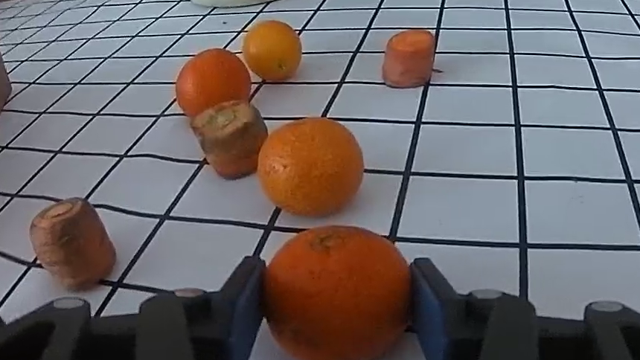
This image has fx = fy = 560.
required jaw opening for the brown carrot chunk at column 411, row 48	26 mm.
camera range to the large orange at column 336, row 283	122 mm.
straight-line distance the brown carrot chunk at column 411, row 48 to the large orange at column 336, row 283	185 mm.
